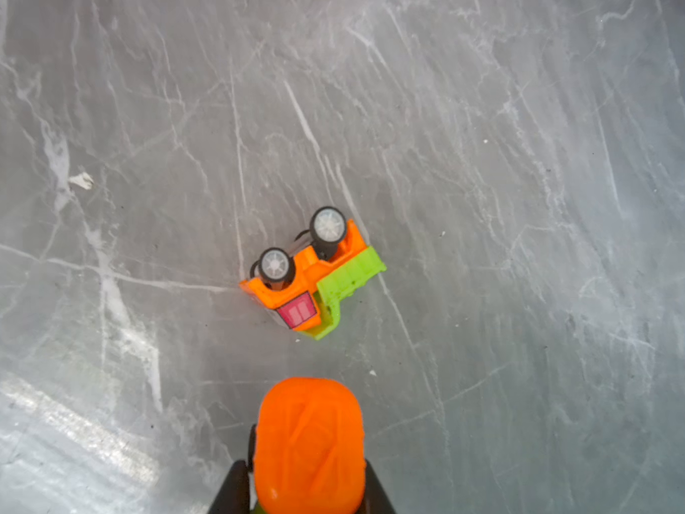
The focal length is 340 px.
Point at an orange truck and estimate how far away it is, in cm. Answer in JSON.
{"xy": [311, 274], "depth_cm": 11.9}
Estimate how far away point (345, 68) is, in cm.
15.7
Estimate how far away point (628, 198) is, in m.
0.19
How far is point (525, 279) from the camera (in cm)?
17.0
